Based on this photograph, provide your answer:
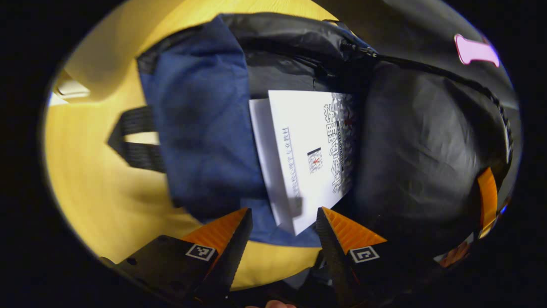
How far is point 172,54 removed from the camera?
84 mm

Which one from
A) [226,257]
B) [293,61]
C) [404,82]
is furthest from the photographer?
[293,61]

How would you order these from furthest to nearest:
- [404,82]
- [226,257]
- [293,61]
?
[293,61] > [404,82] > [226,257]

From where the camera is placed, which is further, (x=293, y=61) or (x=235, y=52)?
(x=293, y=61)

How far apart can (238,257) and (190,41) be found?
0.619ft

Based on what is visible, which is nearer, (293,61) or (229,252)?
(229,252)

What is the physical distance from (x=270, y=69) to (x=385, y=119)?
5.32 inches

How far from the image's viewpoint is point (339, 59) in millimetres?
154

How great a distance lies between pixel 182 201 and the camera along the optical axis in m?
0.125

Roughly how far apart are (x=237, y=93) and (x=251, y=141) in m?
0.053

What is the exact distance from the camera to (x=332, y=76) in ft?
0.587

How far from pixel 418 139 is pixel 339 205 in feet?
0.501

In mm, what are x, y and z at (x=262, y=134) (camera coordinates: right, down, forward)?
(-10, -19, 136)

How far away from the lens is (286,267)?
0.201 m

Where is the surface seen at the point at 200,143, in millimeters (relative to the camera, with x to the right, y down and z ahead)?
(-61, -9, 122)

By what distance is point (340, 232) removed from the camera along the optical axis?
0.298 ft

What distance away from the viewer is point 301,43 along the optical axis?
12.7 centimetres

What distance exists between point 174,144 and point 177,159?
13 mm

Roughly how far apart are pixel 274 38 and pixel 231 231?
18.9 cm

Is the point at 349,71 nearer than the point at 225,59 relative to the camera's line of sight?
No

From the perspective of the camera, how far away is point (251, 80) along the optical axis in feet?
0.465

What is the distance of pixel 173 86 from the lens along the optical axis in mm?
95

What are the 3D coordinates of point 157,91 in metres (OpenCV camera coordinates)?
(-0.090, -0.051, 0.088)
